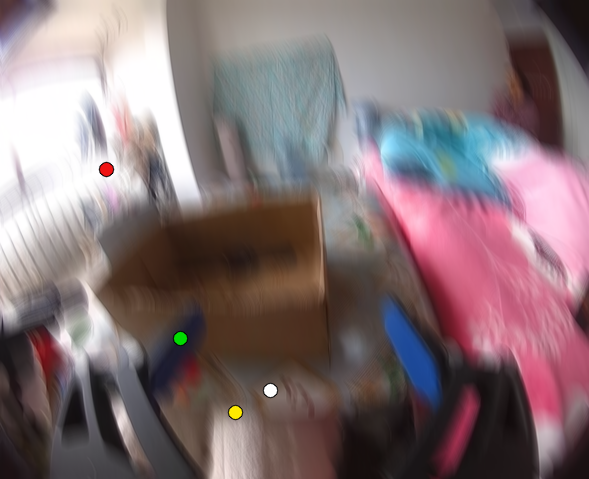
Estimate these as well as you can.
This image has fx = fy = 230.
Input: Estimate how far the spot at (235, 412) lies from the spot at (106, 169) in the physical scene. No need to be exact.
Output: They're about 310cm apart.
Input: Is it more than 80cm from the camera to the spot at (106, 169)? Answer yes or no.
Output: Yes.
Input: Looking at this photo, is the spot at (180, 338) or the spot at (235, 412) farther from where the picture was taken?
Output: My answer is the spot at (235, 412).
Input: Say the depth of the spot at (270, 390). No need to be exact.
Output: Roughly 20cm from the viewpoint.
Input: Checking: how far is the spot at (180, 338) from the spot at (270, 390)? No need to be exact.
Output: Roughly 17cm.
